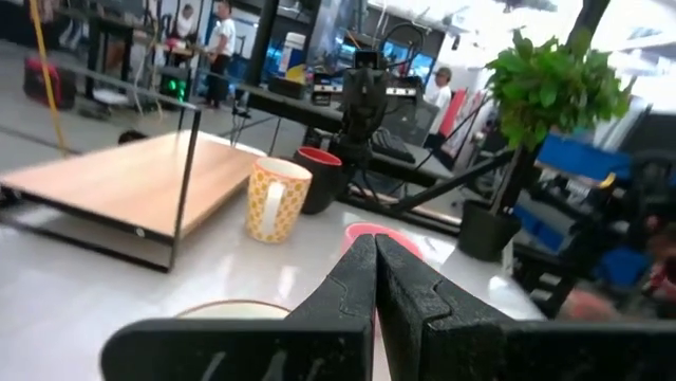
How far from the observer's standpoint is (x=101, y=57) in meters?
3.343

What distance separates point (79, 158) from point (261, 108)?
68.7cm

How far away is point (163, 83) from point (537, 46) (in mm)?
4103

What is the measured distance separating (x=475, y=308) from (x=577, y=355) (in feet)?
0.087

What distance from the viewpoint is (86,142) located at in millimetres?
2632

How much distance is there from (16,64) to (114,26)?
3.400 ft

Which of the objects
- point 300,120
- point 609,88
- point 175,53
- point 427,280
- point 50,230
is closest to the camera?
point 427,280

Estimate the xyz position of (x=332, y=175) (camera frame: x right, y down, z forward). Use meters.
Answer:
(-0.016, -0.034, 0.634)

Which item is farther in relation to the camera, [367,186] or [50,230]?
[367,186]

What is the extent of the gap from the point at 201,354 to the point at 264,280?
0.389 m

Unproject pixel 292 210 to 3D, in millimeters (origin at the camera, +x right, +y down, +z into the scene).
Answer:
(-71, 24, 499)

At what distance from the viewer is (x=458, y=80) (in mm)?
3902

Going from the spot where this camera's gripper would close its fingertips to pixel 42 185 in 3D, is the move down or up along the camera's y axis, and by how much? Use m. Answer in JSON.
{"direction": "up", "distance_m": 0.028}

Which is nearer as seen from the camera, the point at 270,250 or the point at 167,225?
the point at 167,225

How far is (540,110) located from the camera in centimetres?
59.5

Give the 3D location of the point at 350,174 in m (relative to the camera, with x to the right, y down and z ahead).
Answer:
(0.021, -0.044, 0.761)

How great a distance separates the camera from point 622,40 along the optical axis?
3.323 m

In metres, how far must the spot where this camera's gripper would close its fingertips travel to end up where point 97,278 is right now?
0.334

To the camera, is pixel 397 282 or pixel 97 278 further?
pixel 97 278

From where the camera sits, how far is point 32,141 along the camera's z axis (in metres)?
2.373

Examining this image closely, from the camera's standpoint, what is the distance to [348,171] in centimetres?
75.9

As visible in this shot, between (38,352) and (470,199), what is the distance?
701mm

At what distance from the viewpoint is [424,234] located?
28.61 inches

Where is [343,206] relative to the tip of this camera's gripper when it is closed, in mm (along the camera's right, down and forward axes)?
(-3, 9, 634)

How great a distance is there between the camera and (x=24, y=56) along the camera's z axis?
10.970 ft

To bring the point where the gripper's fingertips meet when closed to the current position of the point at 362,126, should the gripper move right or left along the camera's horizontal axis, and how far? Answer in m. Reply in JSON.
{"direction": "right", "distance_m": 0.033}

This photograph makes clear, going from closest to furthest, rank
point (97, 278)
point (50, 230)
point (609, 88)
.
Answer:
point (97, 278)
point (50, 230)
point (609, 88)
